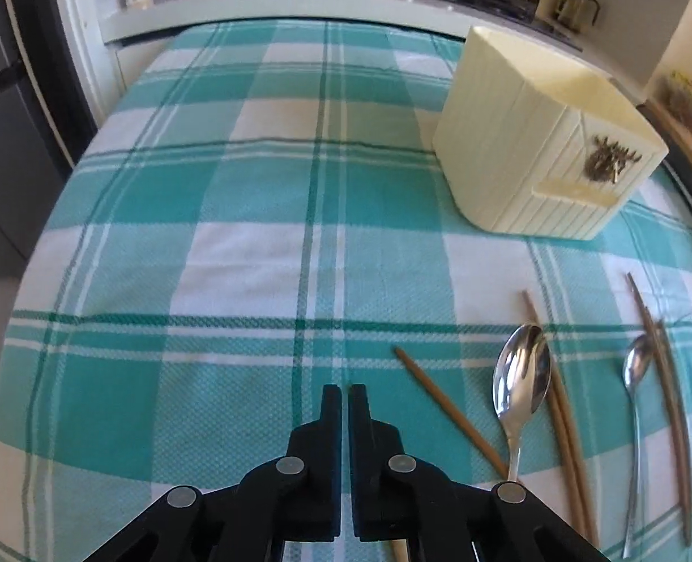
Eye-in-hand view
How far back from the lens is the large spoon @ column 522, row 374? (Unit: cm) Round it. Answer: Roughly 18 cm
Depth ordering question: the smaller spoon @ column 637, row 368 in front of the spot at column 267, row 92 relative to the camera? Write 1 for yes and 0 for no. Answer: 1
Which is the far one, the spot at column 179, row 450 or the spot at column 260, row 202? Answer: The spot at column 260, row 202
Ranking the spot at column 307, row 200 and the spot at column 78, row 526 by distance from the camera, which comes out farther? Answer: The spot at column 307, row 200
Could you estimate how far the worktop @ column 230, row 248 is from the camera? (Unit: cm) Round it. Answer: Roughly 22 cm
